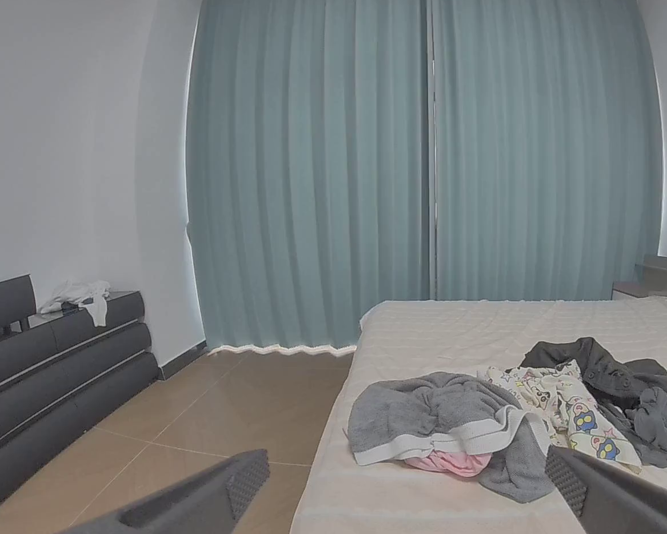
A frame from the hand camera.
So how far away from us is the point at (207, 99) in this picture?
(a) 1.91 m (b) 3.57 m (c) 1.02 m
(a)
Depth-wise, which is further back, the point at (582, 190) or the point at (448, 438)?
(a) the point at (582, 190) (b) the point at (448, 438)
(a)
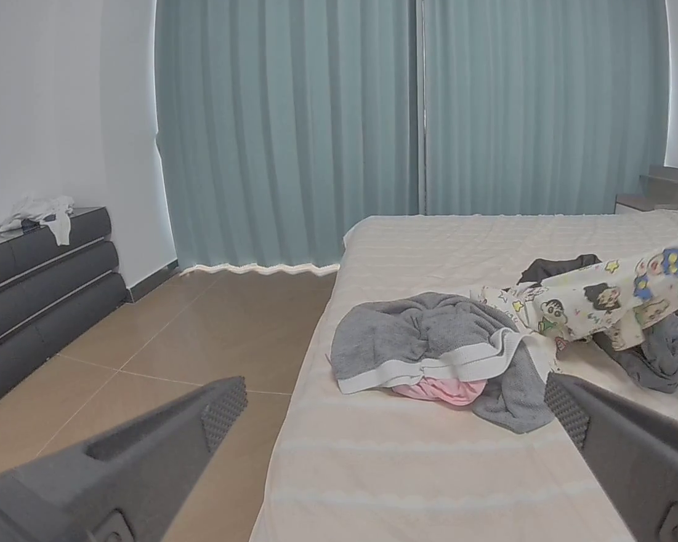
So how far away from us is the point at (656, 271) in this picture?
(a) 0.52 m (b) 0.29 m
(b)
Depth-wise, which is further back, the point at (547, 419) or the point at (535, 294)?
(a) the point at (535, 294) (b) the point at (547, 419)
(a)
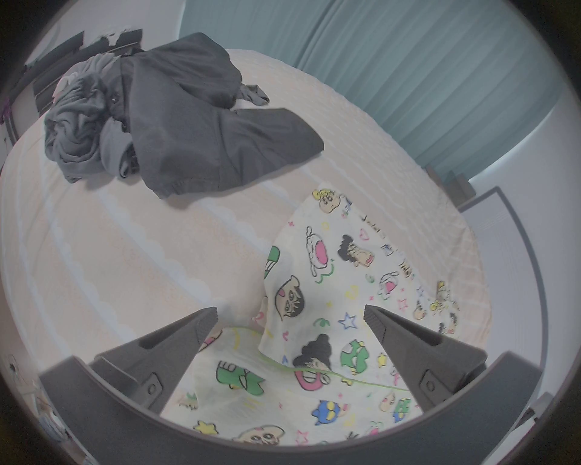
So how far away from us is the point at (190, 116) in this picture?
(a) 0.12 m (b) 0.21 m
(a)
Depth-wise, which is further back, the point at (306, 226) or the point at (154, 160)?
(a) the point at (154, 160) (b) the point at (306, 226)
(b)
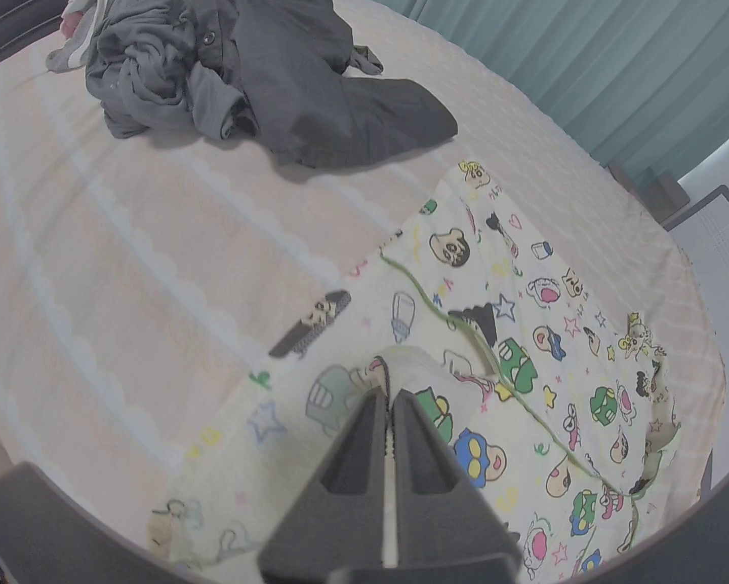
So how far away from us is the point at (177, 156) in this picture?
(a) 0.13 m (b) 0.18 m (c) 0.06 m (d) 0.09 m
(b)
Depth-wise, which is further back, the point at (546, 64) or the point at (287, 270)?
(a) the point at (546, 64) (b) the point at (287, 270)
(a)
